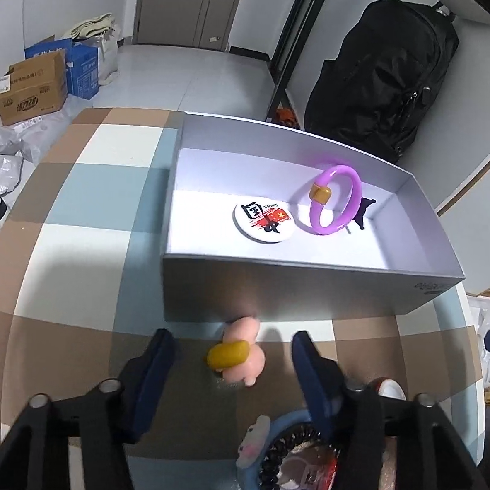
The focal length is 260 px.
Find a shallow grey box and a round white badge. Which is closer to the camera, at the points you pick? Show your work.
Shallow grey box: pixel (202, 281), depth ≈ 9.0 cm
Round white badge: pixel (264, 220), depth ≈ 16.5 cm
Compare the depths: 9.0 < 16.5
Answer: shallow grey box
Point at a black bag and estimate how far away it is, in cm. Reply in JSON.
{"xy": [370, 98], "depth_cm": 31.6}
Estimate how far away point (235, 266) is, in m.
0.081
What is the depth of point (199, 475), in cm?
9.3
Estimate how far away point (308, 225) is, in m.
0.180
